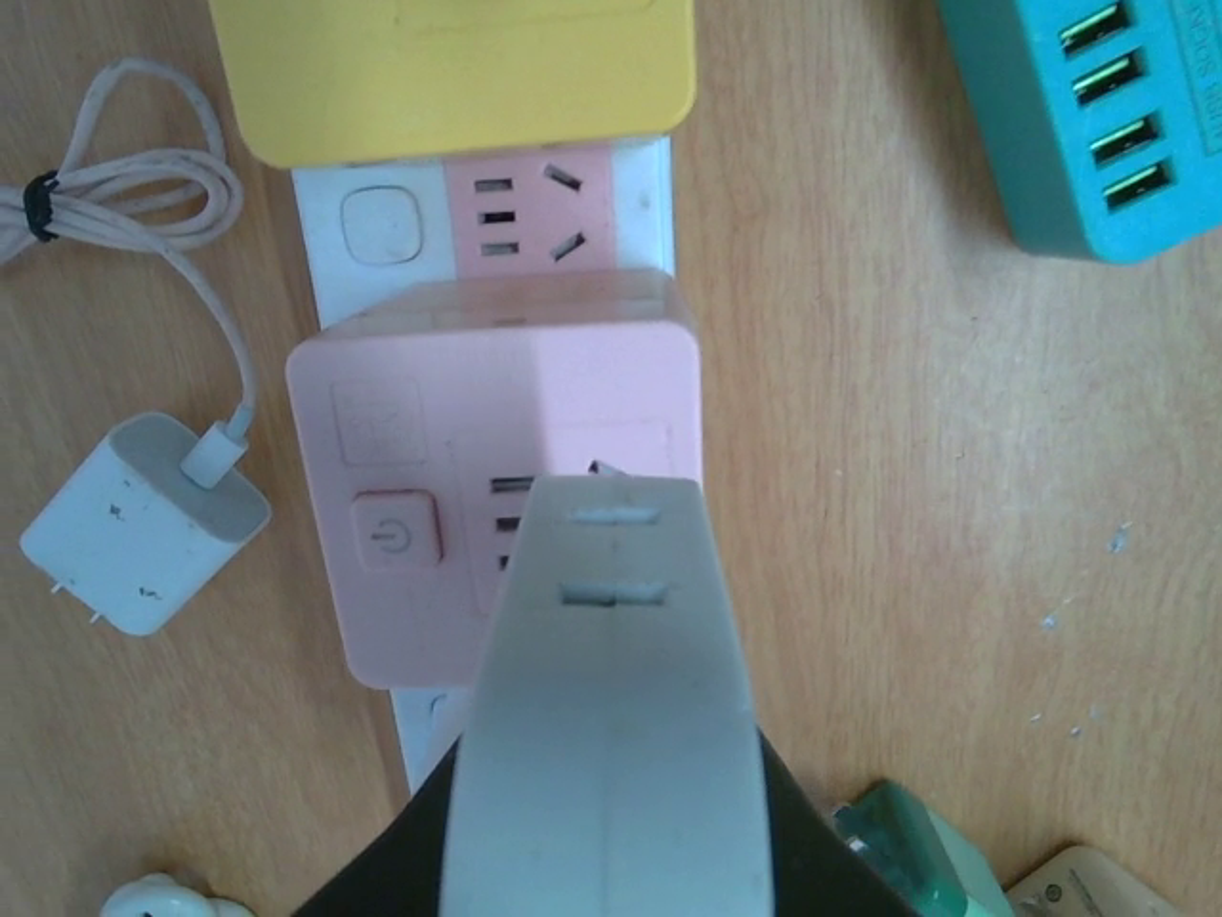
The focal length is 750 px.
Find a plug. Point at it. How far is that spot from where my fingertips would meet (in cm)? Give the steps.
Where the fingertips would meet: pixel (609, 717), depth ≈ 9.5 cm
Plug: pixel (134, 535), depth ≈ 18.4 cm
Ahead = object depth - fingertip depth = 18.4 - 9.5 = 8.9 cm
Right of the fingertips ≈ -11.7 cm
Down from the fingertips ≈ -1.3 cm
Straight-line distance = √(ahead² + right² + down²) = √(8.9² + (-11.7)² + (-1.3)²) = 14.8 cm
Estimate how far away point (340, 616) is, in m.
0.118
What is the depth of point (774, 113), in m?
0.172
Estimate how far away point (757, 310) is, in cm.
18.7
